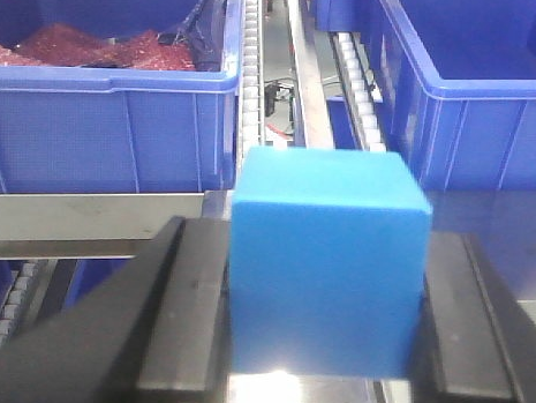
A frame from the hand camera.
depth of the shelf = 627 mm
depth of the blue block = 96 mm
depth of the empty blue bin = 990 mm
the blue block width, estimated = 33 mm
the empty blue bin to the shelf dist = 763 mm
